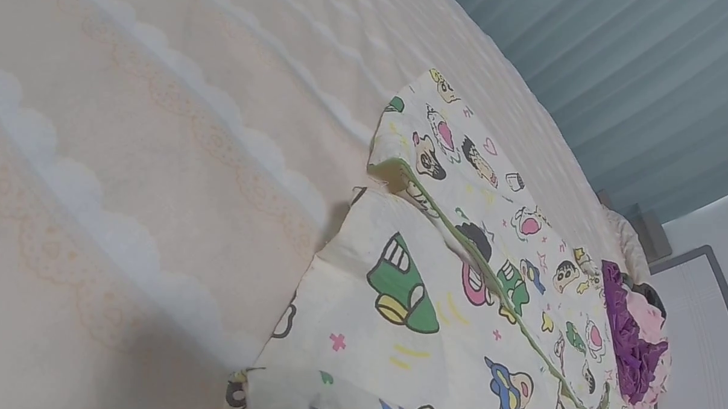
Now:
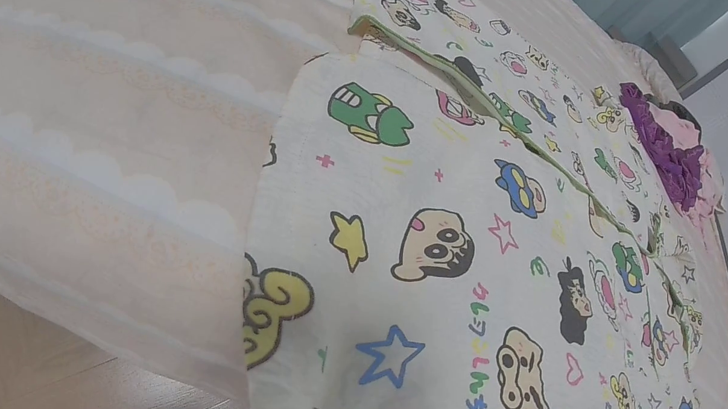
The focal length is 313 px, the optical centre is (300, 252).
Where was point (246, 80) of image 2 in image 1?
[159, 241]
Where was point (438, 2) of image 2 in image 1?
[465, 143]
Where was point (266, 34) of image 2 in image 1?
[228, 155]
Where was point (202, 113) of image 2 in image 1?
[64, 294]
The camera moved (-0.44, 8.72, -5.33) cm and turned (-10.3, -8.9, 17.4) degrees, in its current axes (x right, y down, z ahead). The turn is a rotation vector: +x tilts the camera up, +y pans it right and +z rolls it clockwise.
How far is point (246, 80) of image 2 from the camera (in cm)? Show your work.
In image 1: (159, 241)
Lens distortion: too large to triangulate
Estimated depth ≈ 16.2 cm
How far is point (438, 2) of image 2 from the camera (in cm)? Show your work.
In image 1: (465, 143)
Lens distortion: too large to triangulate
Estimated depth ≈ 27.1 cm
